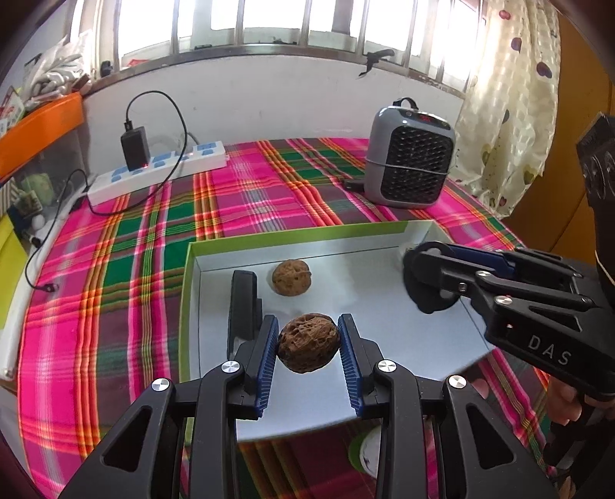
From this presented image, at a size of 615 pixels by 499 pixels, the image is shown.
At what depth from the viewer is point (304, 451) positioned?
110 millimetres

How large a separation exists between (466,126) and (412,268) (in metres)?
0.748

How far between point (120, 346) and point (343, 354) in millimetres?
173

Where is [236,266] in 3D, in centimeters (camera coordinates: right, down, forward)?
(-6.2, 0.5, 20.1)

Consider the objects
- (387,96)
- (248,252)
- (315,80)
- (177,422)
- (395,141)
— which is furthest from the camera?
(387,96)

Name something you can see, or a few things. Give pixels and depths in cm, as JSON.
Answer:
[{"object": "brown walnut", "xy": [308, 341], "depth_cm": 9.8}, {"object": "white-and-green lid", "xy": [366, 448], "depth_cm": 9.0}, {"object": "charger", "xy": [135, 149], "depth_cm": 26.8}, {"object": "black cylinder", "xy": [242, 303], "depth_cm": 15.0}, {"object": "grey heater", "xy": [409, 165], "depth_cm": 24.7}]

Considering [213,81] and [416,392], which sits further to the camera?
[213,81]

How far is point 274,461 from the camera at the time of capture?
104 mm

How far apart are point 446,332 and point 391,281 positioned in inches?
2.74

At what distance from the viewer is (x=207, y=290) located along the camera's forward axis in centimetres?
18.3

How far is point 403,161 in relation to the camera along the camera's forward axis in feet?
0.800

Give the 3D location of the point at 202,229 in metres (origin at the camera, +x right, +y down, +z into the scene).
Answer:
(-0.113, -0.034, 0.235)

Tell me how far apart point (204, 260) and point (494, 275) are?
20.5 centimetres

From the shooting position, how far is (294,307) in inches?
7.14

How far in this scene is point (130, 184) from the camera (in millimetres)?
283

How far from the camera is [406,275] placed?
13.9cm

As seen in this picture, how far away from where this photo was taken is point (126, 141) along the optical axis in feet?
0.819

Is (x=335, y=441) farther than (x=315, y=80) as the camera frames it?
No
